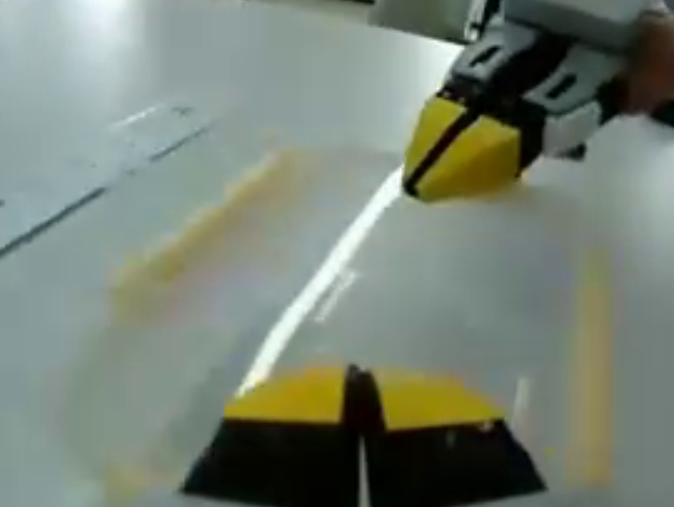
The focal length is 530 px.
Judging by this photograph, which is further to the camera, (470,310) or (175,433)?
(470,310)

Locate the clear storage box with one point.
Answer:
(370, 303)

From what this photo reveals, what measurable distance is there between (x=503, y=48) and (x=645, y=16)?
82 millimetres

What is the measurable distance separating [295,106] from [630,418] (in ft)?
1.279

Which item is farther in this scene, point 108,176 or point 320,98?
point 320,98

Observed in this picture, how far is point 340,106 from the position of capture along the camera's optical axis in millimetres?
498

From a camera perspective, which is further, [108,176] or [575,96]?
[108,176]

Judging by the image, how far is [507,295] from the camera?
29.8 centimetres

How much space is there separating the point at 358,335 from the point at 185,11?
681mm

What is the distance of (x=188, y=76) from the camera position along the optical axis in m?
0.509

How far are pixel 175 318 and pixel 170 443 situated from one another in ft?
0.237

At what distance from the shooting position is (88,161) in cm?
34.8

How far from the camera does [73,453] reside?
180 mm

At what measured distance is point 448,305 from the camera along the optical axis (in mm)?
285

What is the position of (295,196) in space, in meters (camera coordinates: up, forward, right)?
(0.039, 0.355, -0.028)

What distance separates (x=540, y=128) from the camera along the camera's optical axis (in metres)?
0.210

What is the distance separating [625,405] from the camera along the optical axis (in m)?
0.231

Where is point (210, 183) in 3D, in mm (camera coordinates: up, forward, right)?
(46, 351, -86)
